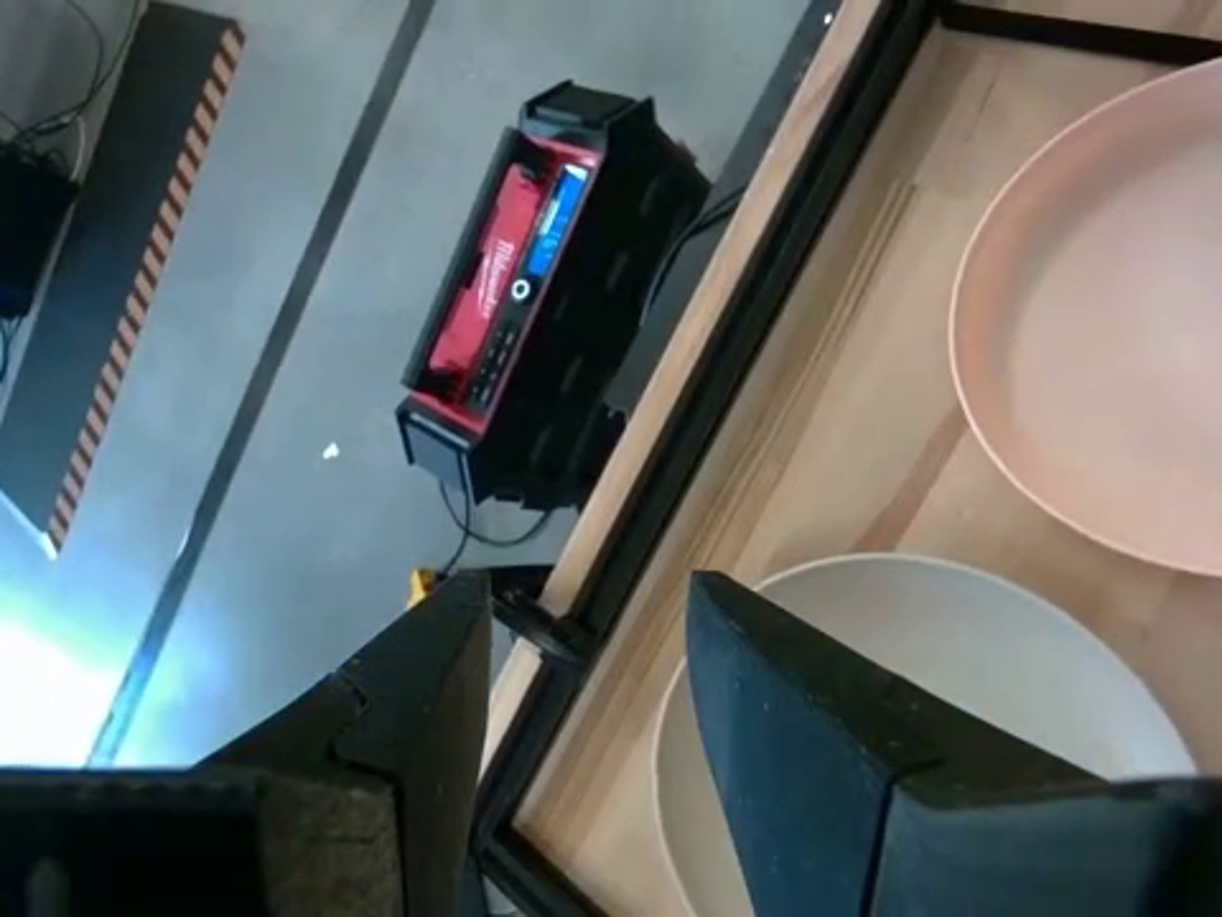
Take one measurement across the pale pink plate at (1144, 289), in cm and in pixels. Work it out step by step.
True size ≈ 17.7 cm
Opposite edges: (1141, 87), (1141, 556)
Size in pixels = 556 - 87 = 469 px
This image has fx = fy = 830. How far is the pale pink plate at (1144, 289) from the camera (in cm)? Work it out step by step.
Depth = focal length × true size / size in pixels = 830 × 17.7 / 469 = 31.3 cm
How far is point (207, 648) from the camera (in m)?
1.92
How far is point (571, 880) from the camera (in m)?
0.42
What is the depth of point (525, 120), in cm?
103.7
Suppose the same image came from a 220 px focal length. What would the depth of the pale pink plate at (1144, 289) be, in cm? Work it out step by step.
Depth = focal length × true size / size in pixels = 220 × 17.7 / 469 = 8.3 cm
